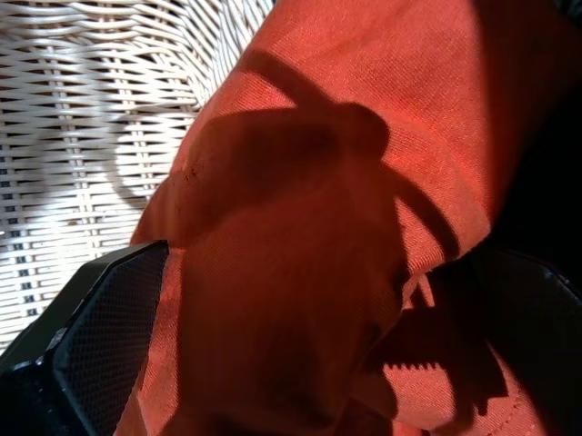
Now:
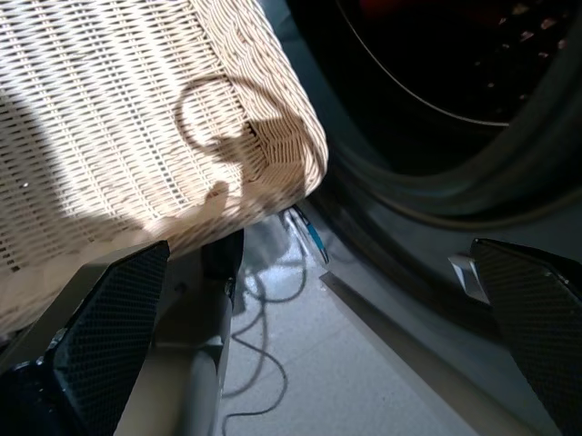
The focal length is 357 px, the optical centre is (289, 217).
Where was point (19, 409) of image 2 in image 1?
on the gripper
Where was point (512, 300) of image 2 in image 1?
on the gripper
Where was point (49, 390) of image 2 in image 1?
on the gripper
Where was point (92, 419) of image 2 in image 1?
on the gripper
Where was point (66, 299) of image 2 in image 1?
on the gripper
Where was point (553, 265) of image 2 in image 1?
on the gripper
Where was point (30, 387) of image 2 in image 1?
on the gripper
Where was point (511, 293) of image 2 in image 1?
on the gripper
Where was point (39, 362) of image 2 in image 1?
on the gripper
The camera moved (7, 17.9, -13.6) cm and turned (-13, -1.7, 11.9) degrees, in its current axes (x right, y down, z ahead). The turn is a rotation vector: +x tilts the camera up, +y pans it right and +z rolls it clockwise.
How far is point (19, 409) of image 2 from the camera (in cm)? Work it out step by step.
Same point in image 1: it moves with the camera, so can't triangulate
Estimated depth ~ 5.5 cm
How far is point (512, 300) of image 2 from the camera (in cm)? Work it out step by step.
Same point in image 1: it moves with the camera, so can't triangulate
Estimated depth ~ 9.0 cm
